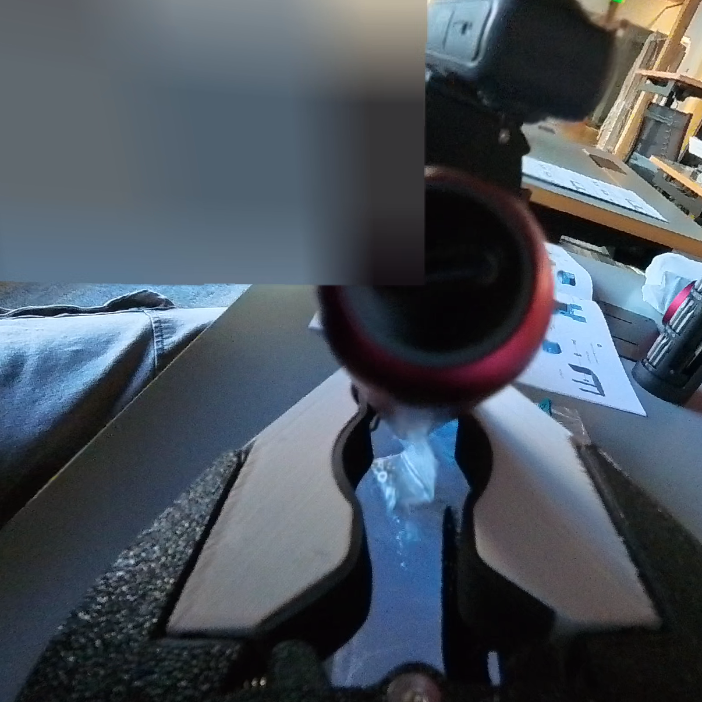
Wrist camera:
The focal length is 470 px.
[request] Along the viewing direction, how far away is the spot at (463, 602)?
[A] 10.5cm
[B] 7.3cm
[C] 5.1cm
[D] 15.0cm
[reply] B
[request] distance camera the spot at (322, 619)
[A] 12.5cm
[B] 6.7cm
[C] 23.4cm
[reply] B
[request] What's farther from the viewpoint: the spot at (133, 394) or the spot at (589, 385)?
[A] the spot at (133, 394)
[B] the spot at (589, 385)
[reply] A
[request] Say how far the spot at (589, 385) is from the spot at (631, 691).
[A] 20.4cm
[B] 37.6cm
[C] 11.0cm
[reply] B
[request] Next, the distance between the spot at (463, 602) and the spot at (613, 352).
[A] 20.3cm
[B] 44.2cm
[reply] B
